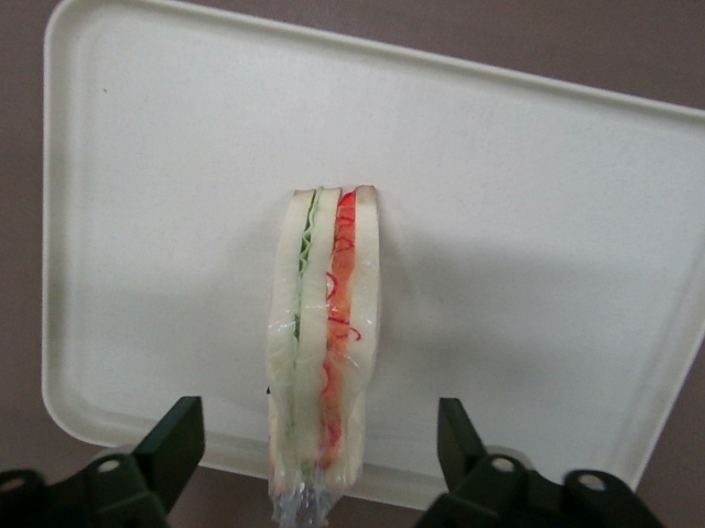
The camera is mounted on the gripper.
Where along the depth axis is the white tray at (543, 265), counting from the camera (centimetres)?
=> 24.0
